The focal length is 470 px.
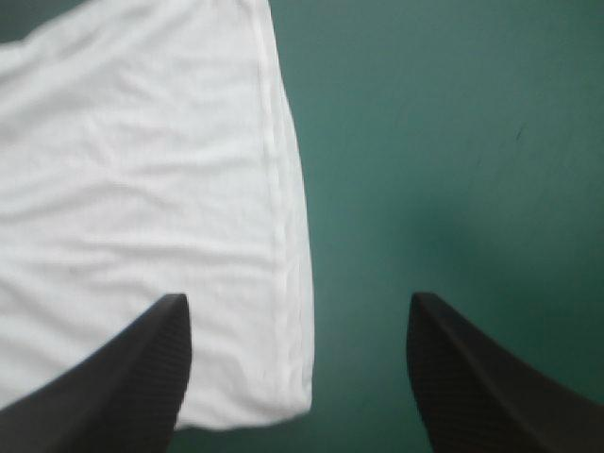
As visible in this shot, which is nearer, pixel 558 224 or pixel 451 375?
pixel 451 375

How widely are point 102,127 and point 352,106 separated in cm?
20.9

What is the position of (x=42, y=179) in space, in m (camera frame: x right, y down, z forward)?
(-0.192, -0.018, 0.354)

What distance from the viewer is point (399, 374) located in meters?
0.345

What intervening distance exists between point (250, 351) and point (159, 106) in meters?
0.211

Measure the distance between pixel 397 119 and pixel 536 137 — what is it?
12.1cm

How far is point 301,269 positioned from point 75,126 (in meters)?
0.211

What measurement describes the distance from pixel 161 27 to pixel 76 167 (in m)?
0.146

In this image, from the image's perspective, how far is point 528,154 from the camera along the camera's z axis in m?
0.408

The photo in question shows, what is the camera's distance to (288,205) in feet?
1.232

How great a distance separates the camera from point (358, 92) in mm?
414

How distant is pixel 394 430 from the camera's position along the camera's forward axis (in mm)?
332

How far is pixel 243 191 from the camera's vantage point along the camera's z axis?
374mm

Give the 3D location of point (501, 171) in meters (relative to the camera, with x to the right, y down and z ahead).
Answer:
(0.175, -0.028, 0.403)

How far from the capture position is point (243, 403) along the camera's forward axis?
0.325 meters

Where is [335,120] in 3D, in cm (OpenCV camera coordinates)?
(3.2, -7.2, 40.6)

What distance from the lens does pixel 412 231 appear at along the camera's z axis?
0.381 meters

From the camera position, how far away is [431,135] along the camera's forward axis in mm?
413

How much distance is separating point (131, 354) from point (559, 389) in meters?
0.073
